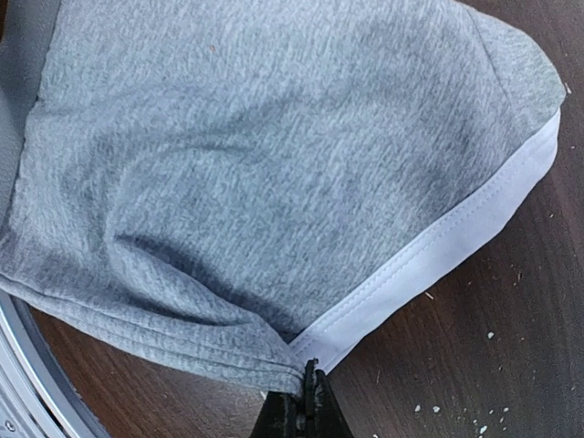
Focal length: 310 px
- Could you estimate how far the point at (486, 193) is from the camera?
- It's roughly 3.8 in from the lens.
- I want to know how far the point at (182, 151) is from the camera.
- Approximately 3.9 in.
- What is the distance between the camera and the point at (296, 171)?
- It's about 3.9 in away.
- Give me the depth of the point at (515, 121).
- The camera is 3.6 in from the point at (515, 121).
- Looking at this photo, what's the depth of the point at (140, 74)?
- 3.8 in or so.
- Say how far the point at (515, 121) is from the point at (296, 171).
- I get 3.4 in.
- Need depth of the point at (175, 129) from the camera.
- 3.8 in.
